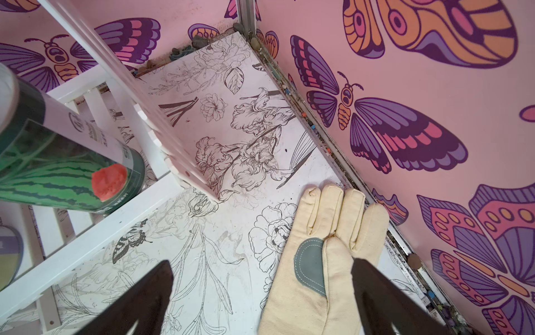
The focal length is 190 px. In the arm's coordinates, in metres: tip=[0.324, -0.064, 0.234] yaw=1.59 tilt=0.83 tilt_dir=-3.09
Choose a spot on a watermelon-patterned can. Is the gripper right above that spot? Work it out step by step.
Watermelon-patterned can: pixel (67, 166)
Going straight down, the gripper lands at: (269, 252)
Offset right in the image ≈ -0.139 m
Offset up in the image ≈ 0.059 m
Image right, in the arm's axes = (cos(yaw), sin(yaw)) = (cos(1.59), sin(1.59)) = (-0.019, 1.000)
Image up, in the arm's axes = (-sin(yaw), cos(yaw)) = (-1.000, -0.019)
Move = offset right * image right + offset up * image up = -0.139 * (-0.019, 1.000) + 0.059 * (-1.000, -0.019) = (-0.056, -0.140) m
Target = tip + move = (0.324, -0.064) + (-0.056, -0.140) = (0.268, -0.204) m
Distance to move = sqrt((-0.056)^2 + (-0.140)^2) = 0.151 m
Lined up (within 0.02 m)? 0.151 >= 0.02, so no
